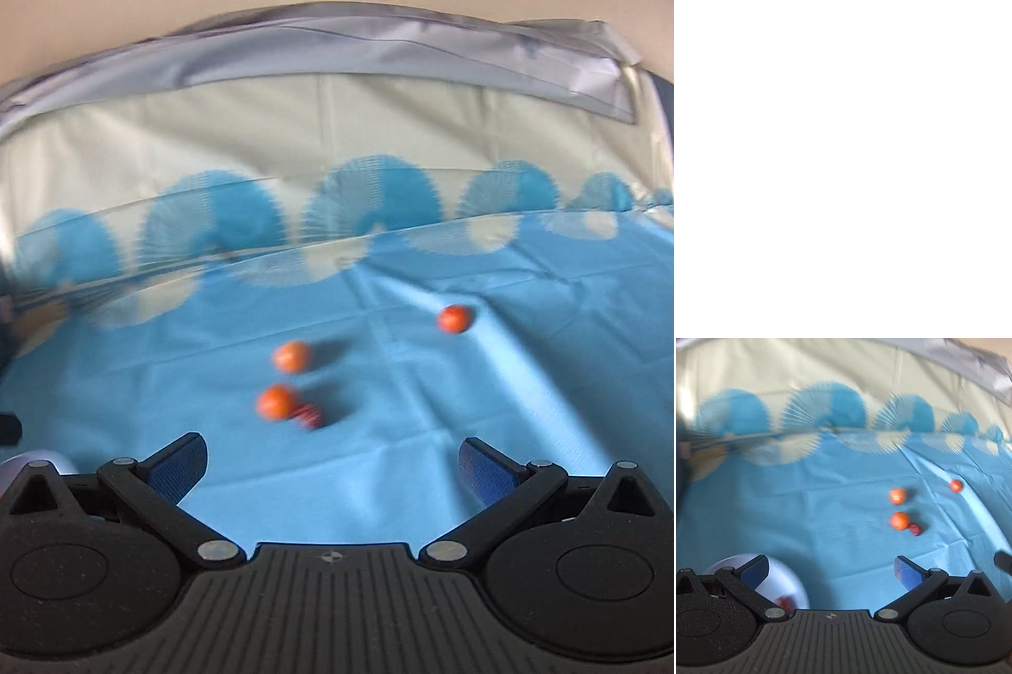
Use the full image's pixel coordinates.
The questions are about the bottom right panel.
The estimated depth of the pale blue plate at (786, 578) from the camera is 272 millimeters.
The point at (826, 607) lies at roughly 268 millimeters from the camera.
The estimated depth of the point at (918, 361) from the camera is 472 millimeters.
From the camera's viewpoint, the farther of the point at (976, 624) and the point at (688, 541) is the point at (688, 541).
